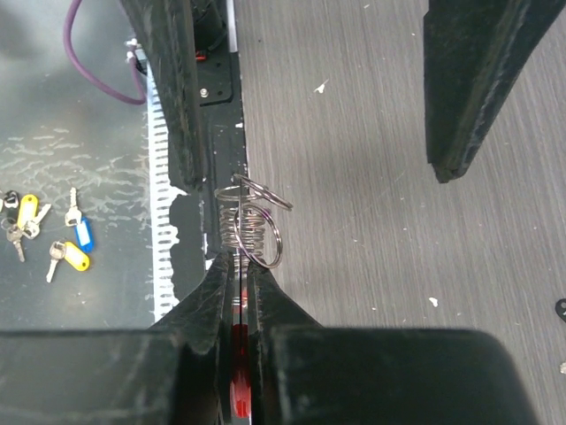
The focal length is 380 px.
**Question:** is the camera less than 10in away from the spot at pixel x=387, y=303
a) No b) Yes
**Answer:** a)

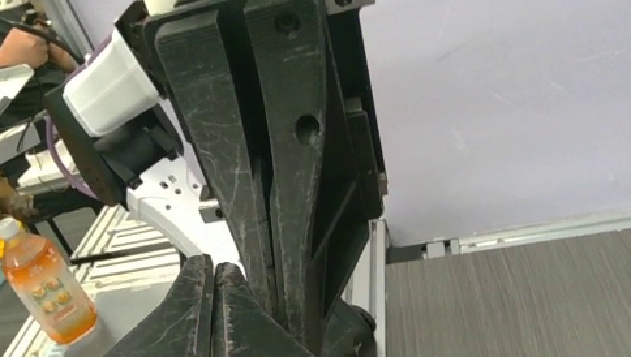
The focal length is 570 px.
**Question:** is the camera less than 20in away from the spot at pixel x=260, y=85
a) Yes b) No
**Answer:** a)

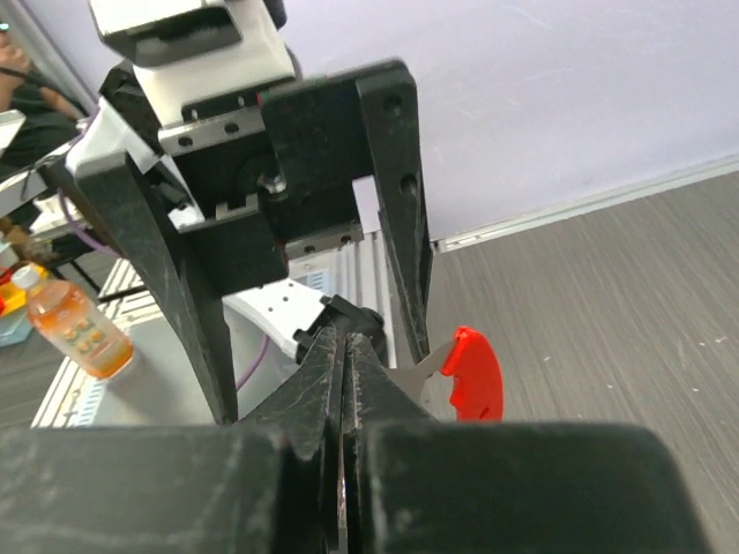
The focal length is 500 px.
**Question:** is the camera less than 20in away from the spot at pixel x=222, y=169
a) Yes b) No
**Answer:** a)

